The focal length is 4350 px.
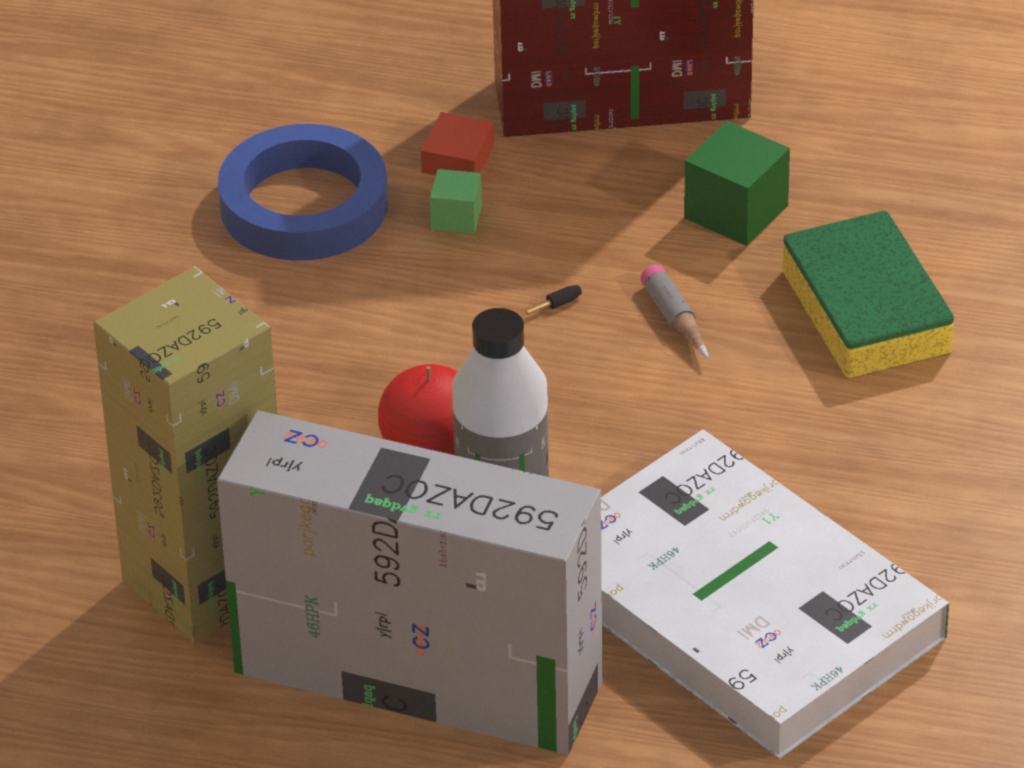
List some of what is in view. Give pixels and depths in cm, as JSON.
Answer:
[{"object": "marker", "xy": [672, 305], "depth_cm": 273.0}, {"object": "block", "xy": [457, 144], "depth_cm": 284.5}]

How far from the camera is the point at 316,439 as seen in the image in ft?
8.01

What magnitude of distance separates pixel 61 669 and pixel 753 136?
593mm

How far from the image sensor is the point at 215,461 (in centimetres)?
246.6

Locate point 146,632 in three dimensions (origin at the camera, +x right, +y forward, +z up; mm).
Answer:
(-214, 2551, -146)

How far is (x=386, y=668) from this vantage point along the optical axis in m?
2.48

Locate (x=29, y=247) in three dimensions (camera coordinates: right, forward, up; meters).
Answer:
(-0.311, 2.806, 0.088)

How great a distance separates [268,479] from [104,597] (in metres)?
0.20

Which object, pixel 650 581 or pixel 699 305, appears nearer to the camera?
pixel 650 581

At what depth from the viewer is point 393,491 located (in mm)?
2409

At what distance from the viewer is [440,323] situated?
2.75 meters

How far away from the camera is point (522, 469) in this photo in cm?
255.3

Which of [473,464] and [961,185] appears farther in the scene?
[961,185]

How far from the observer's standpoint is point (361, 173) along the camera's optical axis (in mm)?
2817

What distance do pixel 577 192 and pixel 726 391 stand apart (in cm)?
21.3

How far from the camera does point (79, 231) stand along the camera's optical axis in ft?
9.24

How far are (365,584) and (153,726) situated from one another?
162 millimetres

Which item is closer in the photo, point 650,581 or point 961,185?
point 650,581
